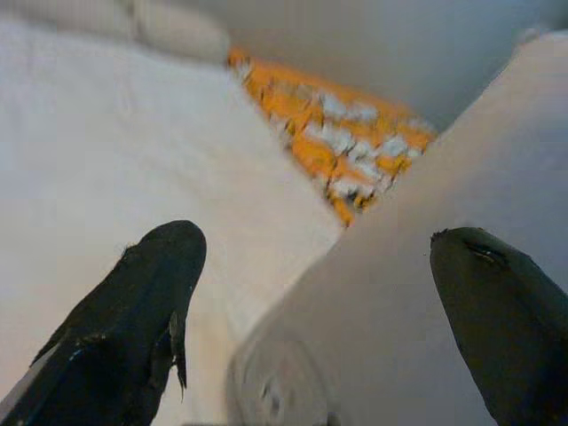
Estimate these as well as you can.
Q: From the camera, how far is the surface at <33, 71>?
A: 565 mm
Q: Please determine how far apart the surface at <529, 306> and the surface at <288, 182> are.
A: 536 mm
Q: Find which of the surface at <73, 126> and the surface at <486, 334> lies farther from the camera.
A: the surface at <73, 126>
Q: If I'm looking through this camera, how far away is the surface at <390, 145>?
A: 899 mm
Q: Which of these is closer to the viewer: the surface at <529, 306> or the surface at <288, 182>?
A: the surface at <529, 306>
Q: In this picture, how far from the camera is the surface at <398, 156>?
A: 853 mm
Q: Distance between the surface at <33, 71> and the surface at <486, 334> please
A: 705 mm
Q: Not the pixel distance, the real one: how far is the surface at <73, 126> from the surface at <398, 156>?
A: 662 mm
